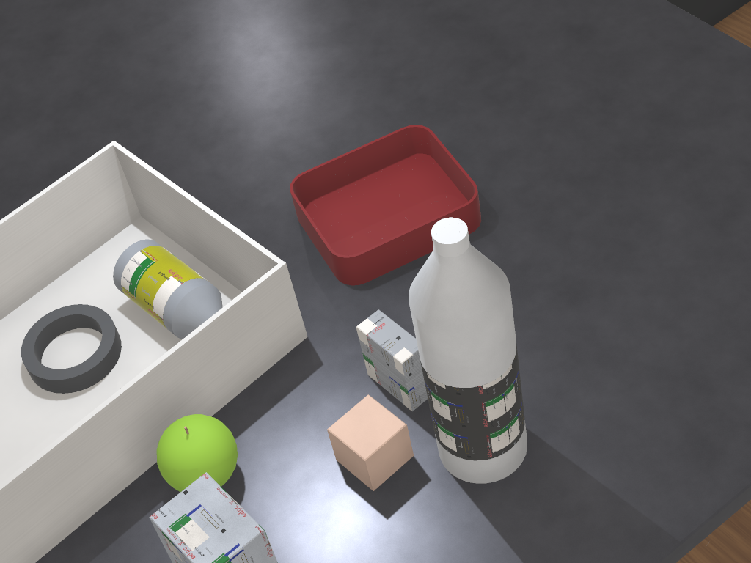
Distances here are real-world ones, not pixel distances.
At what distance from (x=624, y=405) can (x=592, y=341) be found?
87 millimetres

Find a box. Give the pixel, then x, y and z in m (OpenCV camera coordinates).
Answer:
(392, 359), at (0.017, 0.077, 1.331)

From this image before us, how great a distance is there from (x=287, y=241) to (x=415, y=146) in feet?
0.639

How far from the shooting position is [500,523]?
1279 millimetres

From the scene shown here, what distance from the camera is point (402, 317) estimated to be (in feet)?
4.799

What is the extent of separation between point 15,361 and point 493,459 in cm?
56.0

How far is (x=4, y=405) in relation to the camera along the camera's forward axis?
57.48 inches

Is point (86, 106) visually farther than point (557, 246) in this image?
Yes

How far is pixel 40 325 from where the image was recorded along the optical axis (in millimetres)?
1496

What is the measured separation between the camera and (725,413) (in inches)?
52.04

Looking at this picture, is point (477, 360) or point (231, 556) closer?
point (231, 556)

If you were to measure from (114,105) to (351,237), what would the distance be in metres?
0.426

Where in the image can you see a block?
(370, 442)

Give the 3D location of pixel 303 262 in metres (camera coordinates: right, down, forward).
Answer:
(-0.082, -0.021, 1.538)

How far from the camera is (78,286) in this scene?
61.46 inches

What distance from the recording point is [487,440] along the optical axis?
1.257 m

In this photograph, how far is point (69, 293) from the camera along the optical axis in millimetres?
1556

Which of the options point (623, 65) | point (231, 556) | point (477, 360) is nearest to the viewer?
point (231, 556)

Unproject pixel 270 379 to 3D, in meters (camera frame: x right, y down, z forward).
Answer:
(-0.111, 0.103, 1.433)
